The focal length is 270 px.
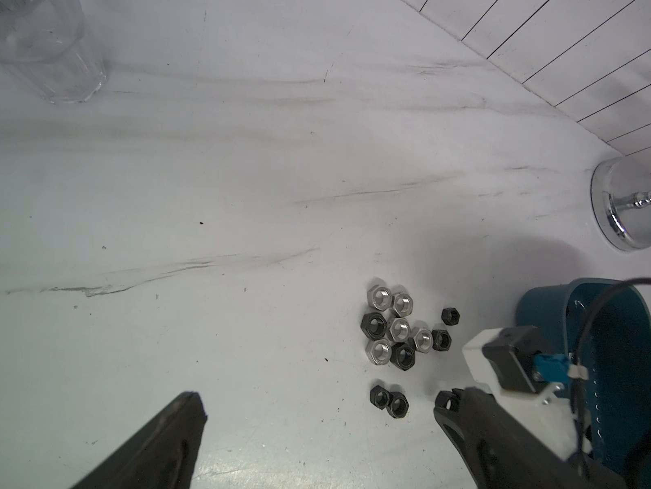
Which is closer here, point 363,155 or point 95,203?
point 95,203

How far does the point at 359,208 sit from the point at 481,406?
236 millimetres

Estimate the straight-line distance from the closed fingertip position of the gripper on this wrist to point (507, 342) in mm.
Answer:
157

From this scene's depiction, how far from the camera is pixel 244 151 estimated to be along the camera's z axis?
0.890ft

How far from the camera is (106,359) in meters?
0.21

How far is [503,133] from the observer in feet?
1.33

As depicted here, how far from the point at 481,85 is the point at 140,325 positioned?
1.651ft

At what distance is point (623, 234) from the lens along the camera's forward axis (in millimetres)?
431

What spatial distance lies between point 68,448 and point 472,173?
0.48 metres

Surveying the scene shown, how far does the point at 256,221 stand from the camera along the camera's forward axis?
266 millimetres

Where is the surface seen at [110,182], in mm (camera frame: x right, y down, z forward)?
(-183, -49, 228)

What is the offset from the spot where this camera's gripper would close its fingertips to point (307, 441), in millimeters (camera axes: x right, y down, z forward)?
(-15, 121, 158)

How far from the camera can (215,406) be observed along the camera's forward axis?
232mm

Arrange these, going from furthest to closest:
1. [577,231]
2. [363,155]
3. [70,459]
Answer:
[577,231]
[363,155]
[70,459]

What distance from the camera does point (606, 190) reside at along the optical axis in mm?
438

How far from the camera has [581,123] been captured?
469mm

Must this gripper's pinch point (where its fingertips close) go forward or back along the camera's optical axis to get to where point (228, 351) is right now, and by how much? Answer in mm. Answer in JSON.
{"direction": "forward", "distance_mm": 147}

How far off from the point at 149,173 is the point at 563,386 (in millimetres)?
347

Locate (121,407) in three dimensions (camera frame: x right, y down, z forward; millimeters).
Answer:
(-160, 119, 210)

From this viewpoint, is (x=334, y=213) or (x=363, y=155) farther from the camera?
(x=363, y=155)

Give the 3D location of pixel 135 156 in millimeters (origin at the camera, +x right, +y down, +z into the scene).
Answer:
(-168, -72, 238)

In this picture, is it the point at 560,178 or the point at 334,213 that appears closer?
the point at 334,213

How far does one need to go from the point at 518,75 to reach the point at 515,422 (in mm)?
514

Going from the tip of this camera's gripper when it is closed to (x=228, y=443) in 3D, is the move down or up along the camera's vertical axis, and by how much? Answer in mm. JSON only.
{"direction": "down", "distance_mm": 108}

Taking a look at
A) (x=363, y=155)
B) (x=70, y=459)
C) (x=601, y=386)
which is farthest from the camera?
(x=601, y=386)

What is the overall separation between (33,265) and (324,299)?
237mm

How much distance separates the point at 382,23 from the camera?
0.36 metres
